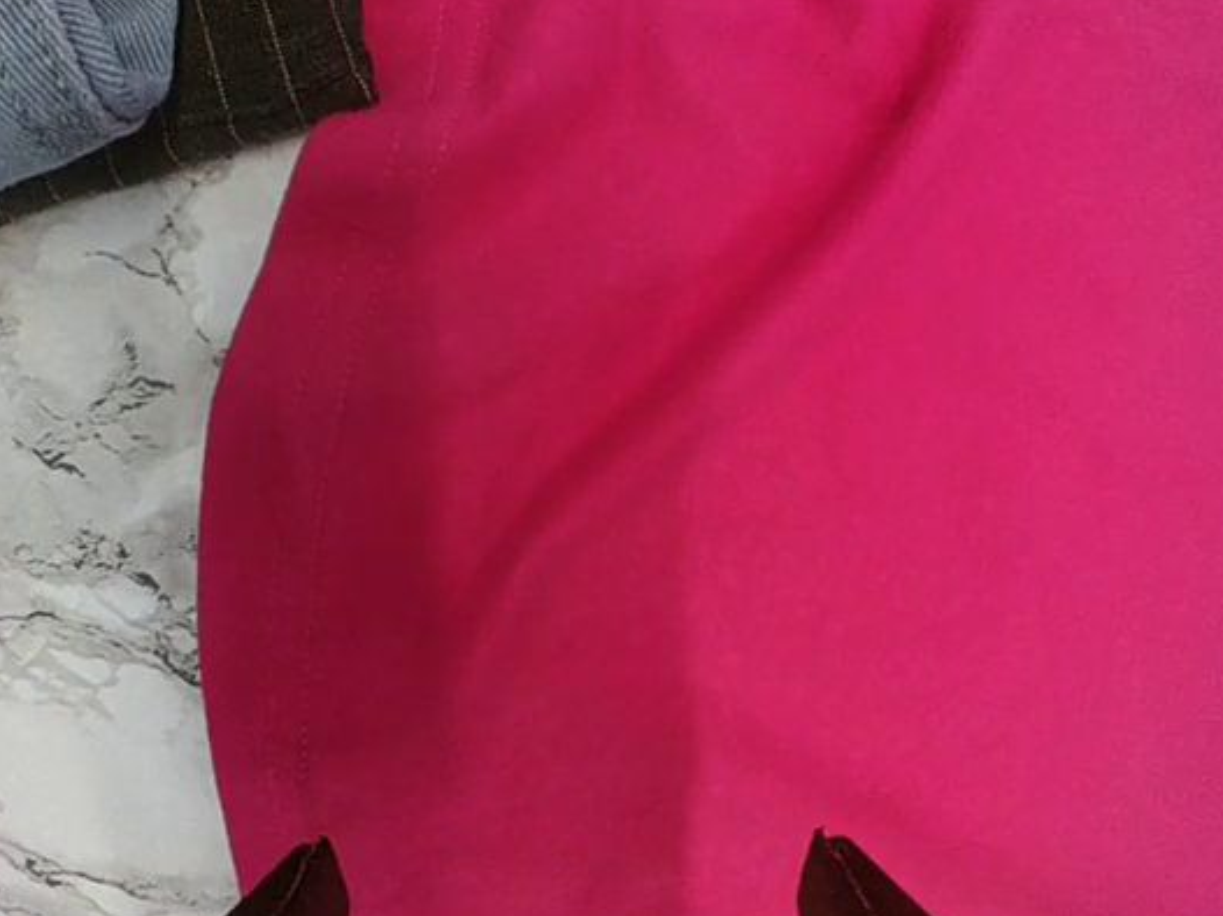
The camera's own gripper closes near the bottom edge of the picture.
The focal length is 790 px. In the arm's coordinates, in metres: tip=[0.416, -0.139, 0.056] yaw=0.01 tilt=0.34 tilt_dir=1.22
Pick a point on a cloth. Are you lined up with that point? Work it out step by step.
Cloth: at (754, 428)
Going straight down, the gripper lands at: (541, 737)
Error right in the image ≈ 0.040 m
Error up in the image ≈ 0.057 m
Image right, in the arm's axes = (cos(yaw), sin(yaw)) = (cos(0.01), sin(0.01)) = (1.000, 0.010)
Image up, in the arm's axes = (-sin(yaw), cos(yaw)) = (-0.010, 1.000)
Move = error right × image right + error up × image up = 0.040 × (1.000, 0.010) + 0.057 × (-0.010, 1.000) = (0.039, 0.057) m
Goal = tip + move = (0.416, -0.139) + (0.039, 0.057) = (0.455, -0.082) m
Distance to move = √(0.039² + 0.057²) = 0.069 m
Lined up (within 0.02 m)? 0.069 ≥ 0.02, so no
